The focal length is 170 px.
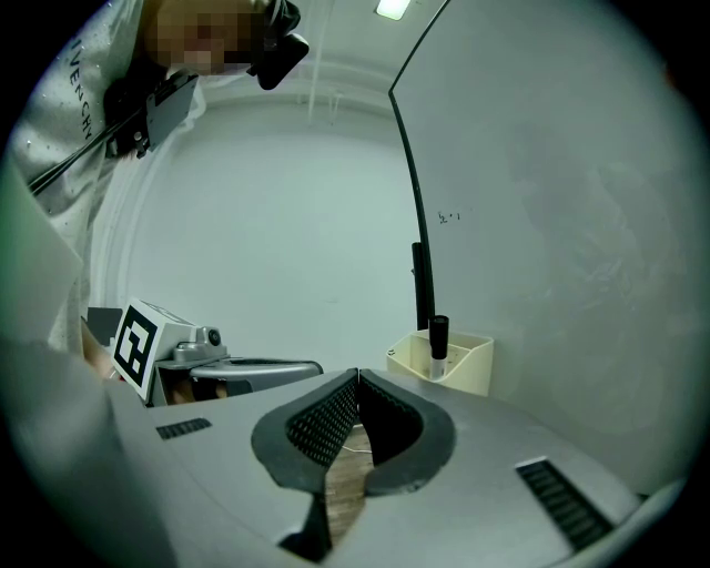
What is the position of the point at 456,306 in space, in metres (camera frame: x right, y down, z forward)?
(0.166, 0.037, 0.252)

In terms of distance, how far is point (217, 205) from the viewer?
1.977 feet

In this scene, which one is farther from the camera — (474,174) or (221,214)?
(221,214)

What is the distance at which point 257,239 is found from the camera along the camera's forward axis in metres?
0.685

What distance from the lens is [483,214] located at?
0.651ft

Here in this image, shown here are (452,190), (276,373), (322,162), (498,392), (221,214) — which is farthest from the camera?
(322,162)

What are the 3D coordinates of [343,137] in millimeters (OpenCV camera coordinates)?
(-73, -844, 777)

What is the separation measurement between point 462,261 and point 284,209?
0.763m

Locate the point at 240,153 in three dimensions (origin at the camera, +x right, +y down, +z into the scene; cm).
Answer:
(-57.0, -64.3, 60.0)

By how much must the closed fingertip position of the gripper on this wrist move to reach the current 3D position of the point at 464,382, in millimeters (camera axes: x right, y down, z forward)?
(132, 60, 51)

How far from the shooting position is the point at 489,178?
0.583 feet

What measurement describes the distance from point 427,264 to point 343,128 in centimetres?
102.1

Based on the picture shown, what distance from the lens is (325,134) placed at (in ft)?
2.428

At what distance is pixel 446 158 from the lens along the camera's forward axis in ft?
0.805

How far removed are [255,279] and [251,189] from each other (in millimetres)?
425

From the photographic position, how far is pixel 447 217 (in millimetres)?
264

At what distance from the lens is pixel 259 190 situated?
2.165 feet

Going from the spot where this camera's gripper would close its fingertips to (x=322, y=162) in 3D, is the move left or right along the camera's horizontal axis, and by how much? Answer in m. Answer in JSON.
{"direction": "left", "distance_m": 0.169}

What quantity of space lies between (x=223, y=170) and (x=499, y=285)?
1073 mm

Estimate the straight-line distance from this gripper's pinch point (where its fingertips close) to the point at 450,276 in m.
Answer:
0.239

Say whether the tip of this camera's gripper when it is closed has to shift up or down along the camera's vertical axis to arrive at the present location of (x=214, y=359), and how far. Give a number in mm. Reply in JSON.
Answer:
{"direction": "down", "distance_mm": 35}

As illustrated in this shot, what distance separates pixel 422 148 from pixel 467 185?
0.176 metres

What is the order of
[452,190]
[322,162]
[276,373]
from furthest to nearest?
1. [322,162]
2. [452,190]
3. [276,373]

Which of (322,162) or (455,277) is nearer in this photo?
(455,277)

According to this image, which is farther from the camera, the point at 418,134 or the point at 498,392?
the point at 418,134

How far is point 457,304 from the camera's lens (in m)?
0.250

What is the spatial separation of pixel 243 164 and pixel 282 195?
0.863 feet
